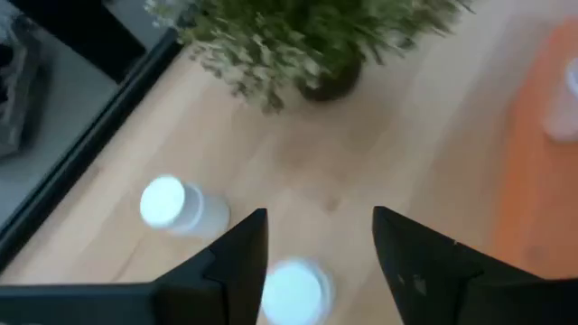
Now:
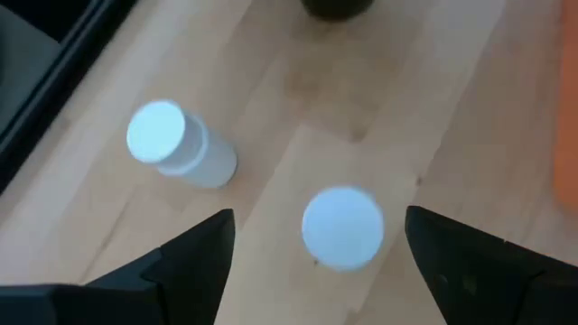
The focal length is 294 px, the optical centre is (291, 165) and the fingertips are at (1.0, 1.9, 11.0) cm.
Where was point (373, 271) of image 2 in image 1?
out of view
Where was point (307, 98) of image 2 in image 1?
[293, 170]
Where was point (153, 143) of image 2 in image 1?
[158, 212]
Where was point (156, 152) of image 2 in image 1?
[161, 217]
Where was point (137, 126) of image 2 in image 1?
[147, 197]
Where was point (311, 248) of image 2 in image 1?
[270, 317]
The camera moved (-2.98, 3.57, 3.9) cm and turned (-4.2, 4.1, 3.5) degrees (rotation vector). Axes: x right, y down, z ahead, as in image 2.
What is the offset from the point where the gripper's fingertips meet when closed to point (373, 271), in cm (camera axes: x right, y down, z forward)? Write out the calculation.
Same point in image 1: out of view, so can't triangulate
Estimated depth ≈ 18.4 cm
Right of the camera = (x - centre x) · depth / focal length = (373 - 291) · 18.4 / 294 = 5.1 cm
Down from the camera = (y - centre y) · depth / focal length = (271 - 165) · 18.4 / 294 = 6.6 cm
From the fingertips = (right, down, depth) - fingertips = (5.1, 6.6, 18.4) - (1.0, 1.9, 11.0) = (4.1, 4.7, 7.4) cm
Between the fingers? no
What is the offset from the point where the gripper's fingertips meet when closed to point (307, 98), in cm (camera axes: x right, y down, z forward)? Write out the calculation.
Same point in image 1: (293, 170)
Lens distortion: small
Corrected for the turn = (293, 170) rotated by (4.2, -4.1, -3.5) degrees = (272, 149)
Shift in y = 149 - 98 = 51 px
Pixels from centre = 149 - 165 = -16 px
Depth = (focal length · move down - pixels from centre · move ahead) / shift = (294 · 3.57 - (-16) · 3.9) / 51 = (1049.58 - (-62.4)) / 51 = 1111.98 / 51 = 21.8 cm
Right of the camera = (x - centre x) · depth / focal length = (307 - 291) · 21.8 / 294 = 1.2 cm
Down from the camera = (y - centre y) · depth / focal length = (98 - 165) · 21.8 / 294 = -5.0 cm
From the fingertips = (right, down, depth) - fingertips = (1.2, -5.0, 21.8) - (1.0, 1.9, 11.0) = (0.2, -6.9, 10.8) cm
Between the fingers? no
